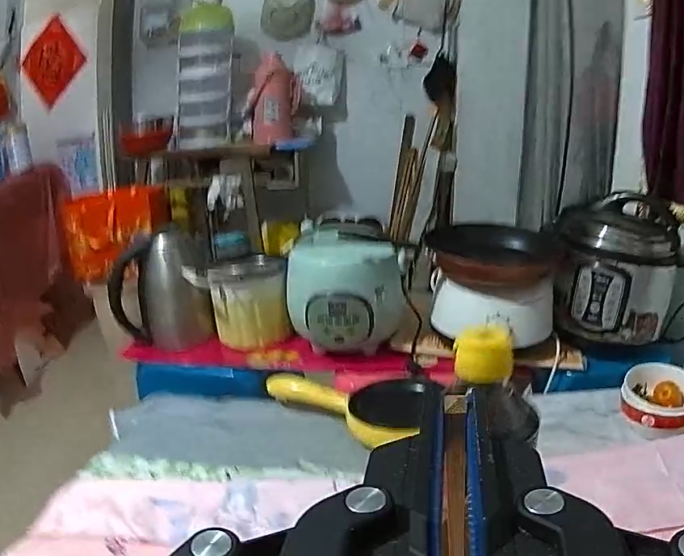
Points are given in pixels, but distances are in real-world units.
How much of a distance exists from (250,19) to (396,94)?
2.606 ft

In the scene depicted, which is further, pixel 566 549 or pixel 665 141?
pixel 665 141

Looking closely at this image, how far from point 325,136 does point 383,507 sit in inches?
91.75

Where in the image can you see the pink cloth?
[169,537]

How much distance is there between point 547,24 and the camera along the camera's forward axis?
1852 millimetres

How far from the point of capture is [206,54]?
184.3cm

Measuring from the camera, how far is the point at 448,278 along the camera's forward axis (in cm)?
83.6

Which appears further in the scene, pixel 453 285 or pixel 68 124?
pixel 68 124

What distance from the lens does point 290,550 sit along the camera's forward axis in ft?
0.228

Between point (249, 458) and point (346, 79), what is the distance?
6.416 feet

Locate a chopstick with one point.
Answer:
(452, 545)

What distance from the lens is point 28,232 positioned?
1.619 metres

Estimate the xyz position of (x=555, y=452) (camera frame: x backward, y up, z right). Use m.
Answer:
(-0.540, -0.217, 0.252)

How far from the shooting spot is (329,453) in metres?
0.618

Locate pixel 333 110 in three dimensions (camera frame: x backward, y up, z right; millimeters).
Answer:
(-2250, 781, -64)

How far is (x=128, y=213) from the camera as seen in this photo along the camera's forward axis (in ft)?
5.875

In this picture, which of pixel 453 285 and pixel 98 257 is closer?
pixel 453 285

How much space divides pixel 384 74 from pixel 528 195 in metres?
0.874

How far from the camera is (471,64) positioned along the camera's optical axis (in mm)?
1955
